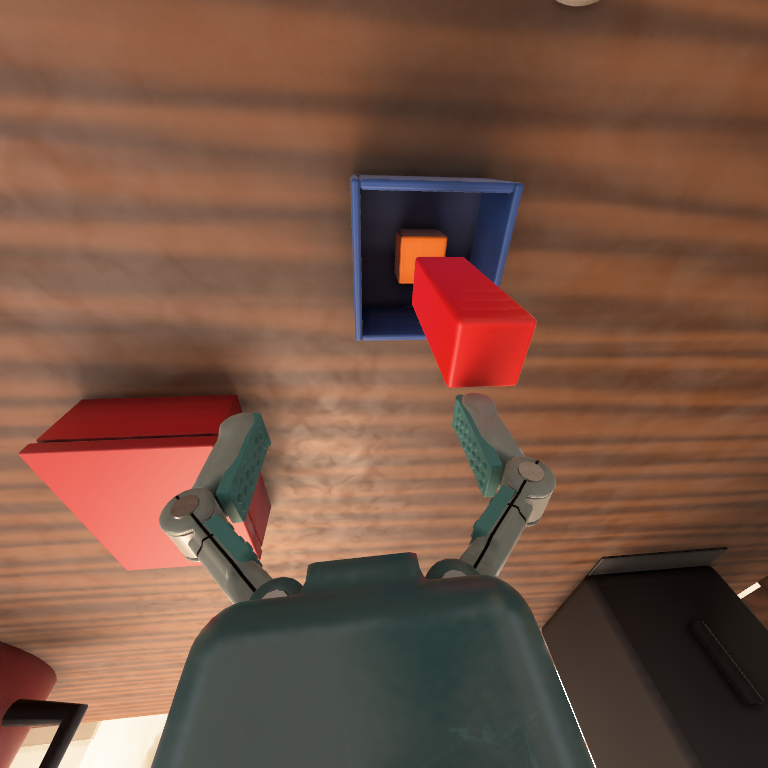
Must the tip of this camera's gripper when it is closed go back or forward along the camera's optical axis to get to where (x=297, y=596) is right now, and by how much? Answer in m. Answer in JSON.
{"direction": "back", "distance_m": 0.064}

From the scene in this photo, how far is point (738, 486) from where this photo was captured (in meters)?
0.491

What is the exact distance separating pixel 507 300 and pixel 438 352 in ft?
0.106

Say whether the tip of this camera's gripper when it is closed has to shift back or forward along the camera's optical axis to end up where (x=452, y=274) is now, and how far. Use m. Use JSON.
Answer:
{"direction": "forward", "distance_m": 0.026}

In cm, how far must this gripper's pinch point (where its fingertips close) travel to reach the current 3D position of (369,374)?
19.4

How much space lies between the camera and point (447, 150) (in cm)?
21.3

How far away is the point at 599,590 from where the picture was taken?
60.0cm

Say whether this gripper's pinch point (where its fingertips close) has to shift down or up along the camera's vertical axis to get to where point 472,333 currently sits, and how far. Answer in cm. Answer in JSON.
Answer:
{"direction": "up", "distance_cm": 3.0}

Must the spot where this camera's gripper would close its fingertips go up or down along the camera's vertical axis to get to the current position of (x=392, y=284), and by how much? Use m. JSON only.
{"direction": "up", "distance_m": 0.093}

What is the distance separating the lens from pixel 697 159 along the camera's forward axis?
22.8 centimetres

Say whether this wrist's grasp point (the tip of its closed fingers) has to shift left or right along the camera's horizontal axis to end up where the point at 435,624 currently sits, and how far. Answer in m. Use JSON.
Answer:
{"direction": "right", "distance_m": 0.017}

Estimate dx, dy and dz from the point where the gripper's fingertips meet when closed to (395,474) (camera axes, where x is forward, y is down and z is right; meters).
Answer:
(0.285, 0.103, 0.023)

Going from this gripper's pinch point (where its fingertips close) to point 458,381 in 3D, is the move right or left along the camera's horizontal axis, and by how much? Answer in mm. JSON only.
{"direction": "right", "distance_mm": 36}

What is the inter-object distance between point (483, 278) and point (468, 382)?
5.4cm

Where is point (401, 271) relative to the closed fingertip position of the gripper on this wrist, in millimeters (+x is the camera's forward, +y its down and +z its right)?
(102, -92, 21)

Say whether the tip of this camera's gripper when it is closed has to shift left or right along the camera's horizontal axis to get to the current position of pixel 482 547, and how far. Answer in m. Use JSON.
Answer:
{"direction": "right", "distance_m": 0.032}

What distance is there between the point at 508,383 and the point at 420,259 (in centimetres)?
8.5

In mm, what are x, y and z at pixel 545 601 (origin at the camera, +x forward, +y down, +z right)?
(700, 483, 359)

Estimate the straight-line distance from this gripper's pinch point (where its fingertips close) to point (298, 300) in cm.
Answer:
17.7

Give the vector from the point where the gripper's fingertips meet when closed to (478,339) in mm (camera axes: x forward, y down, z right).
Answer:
(-12, -28, 41)
